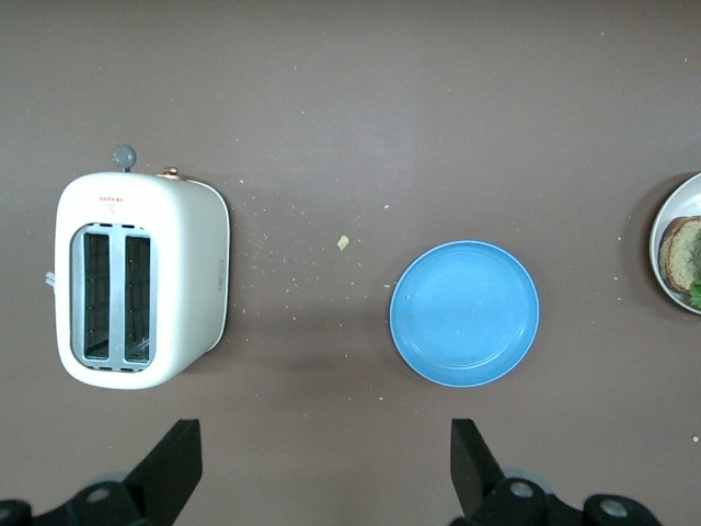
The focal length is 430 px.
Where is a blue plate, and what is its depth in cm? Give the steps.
Location: (463, 309)
Edge pixels: (390, 313), (538, 313)
Size in the image = 538 − 390 = 148 px
Real size ≈ 19.6 cm
Distance = focal length × real size / size in the image = 430 × 19.6 / 148 = 56.9 cm
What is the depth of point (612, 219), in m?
0.567
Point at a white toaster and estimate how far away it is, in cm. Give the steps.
Location: (142, 269)
Edge pixels: (142, 174), (142, 387)
Size in the image = 387 − 174 = 213 px
Real size ≈ 21.3 cm
Distance = focal length × real size / size in the image = 430 × 21.3 / 213 = 43.0 cm
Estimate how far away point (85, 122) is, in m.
0.556
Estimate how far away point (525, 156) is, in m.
0.558
